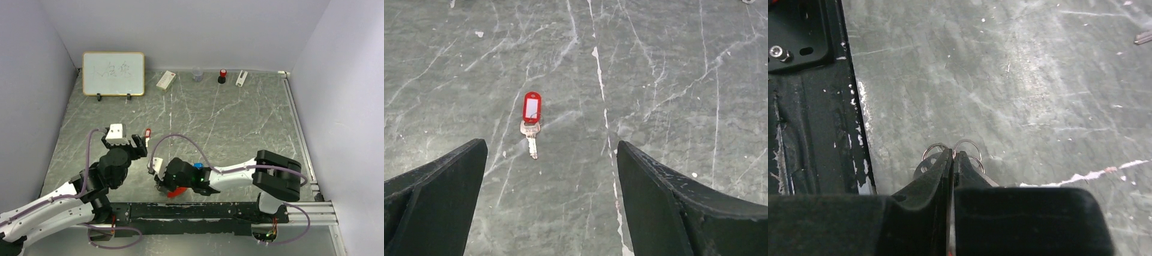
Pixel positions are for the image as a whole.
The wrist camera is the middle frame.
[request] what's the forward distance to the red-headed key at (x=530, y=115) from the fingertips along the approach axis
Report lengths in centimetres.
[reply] 15.1
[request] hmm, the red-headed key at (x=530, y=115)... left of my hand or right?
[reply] left
